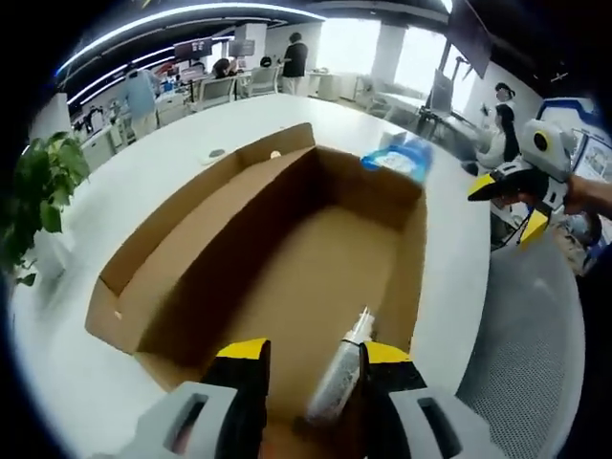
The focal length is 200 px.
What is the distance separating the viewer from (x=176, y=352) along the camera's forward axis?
120 mm

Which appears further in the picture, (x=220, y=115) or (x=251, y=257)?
(x=220, y=115)

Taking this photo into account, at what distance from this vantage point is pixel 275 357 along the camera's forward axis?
0.17m

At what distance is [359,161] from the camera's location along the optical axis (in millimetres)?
235

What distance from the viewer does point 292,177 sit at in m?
0.22

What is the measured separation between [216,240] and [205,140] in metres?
0.49

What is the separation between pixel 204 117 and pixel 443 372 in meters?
1.01

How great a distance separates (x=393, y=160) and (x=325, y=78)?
176.64 inches

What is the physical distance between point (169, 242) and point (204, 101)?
241.0 centimetres

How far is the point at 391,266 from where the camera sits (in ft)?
0.80

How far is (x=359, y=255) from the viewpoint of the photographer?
0.25m

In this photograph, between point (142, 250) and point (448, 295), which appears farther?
point (448, 295)

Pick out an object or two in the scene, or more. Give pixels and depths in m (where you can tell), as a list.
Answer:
- open cardboard shoe box [191,239]: 0.162 m
- round white table [143,153]

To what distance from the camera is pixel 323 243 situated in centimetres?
25.6

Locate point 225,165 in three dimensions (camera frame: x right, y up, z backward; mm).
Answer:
(-152, 140, -296)

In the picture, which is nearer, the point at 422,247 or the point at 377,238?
the point at 422,247

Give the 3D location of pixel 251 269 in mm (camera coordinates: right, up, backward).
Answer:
(-69, -22, -211)

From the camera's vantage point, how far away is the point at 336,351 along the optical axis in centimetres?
17.8
